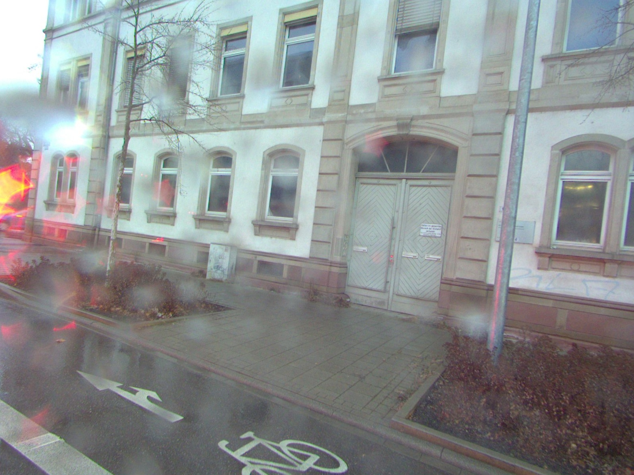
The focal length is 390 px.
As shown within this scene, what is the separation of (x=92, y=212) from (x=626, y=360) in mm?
16251

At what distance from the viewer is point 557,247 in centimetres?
792

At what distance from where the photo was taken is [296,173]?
428 inches

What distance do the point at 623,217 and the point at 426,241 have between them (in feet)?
11.6

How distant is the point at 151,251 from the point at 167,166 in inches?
115

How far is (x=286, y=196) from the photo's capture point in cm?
1096

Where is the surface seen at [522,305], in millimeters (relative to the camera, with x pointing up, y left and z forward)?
(-1299, -4029, 7914)

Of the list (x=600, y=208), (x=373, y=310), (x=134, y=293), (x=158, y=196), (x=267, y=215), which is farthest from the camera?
(x=158, y=196)

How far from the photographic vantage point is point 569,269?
25.1ft

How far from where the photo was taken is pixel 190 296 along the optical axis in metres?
7.57

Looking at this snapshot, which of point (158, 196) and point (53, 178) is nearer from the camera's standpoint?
point (158, 196)

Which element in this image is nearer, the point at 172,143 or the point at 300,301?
the point at 300,301

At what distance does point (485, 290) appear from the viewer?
8.22 metres

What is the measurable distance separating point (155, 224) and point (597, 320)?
12435 mm

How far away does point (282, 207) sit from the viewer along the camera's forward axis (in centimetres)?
1096

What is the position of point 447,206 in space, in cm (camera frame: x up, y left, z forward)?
(69, -298, 920)

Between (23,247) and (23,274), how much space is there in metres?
8.30

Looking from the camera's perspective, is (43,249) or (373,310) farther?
(43,249)

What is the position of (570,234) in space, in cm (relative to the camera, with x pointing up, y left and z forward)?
(4, -488, 786)

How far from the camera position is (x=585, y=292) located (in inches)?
296

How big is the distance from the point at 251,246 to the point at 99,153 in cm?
810

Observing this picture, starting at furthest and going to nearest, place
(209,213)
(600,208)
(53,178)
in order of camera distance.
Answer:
(53,178) → (209,213) → (600,208)

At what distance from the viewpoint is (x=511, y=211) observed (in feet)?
26.8
